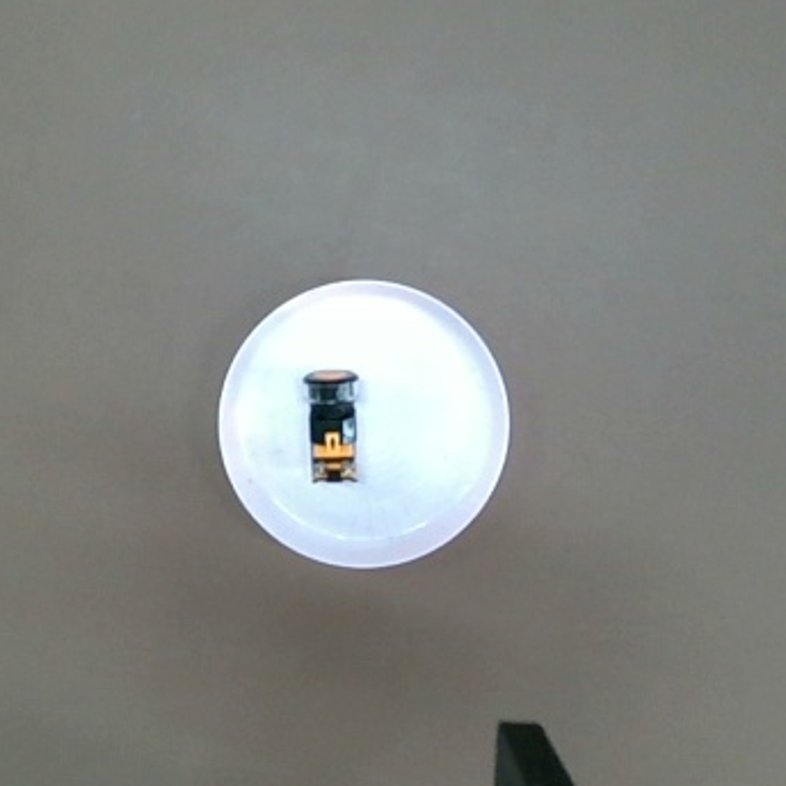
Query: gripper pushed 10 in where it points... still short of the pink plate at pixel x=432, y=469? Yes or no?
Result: Yes.
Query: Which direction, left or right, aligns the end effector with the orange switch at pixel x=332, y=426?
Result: Right.
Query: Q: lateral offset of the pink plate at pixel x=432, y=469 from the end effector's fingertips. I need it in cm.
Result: Right: 10.0 cm.
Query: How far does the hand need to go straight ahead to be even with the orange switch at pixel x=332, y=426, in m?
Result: About 0.387 m.
